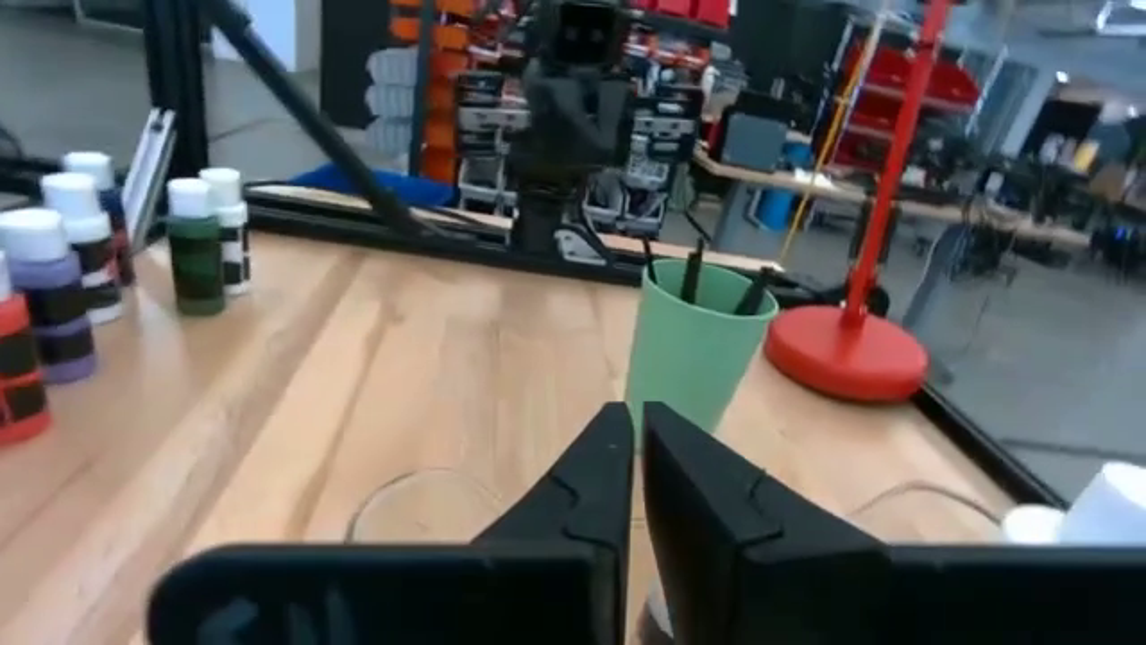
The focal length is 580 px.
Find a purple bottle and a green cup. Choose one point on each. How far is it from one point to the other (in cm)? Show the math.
Purple bottle: at (33, 239), depth ≈ 30.8 cm
Green cup: at (693, 341), depth ≈ 33.7 cm
Difference in the image plane ≈ 36.2 cm
Depth difference = 33.7 - 30.8 = 2.9 cm
Distance = √(difference in the image plane² + depth difference²) = √(36.2² + 2.9²) = 36.3 cm
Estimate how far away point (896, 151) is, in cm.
47.8
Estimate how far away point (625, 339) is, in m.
0.548
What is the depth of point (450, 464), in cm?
35.2
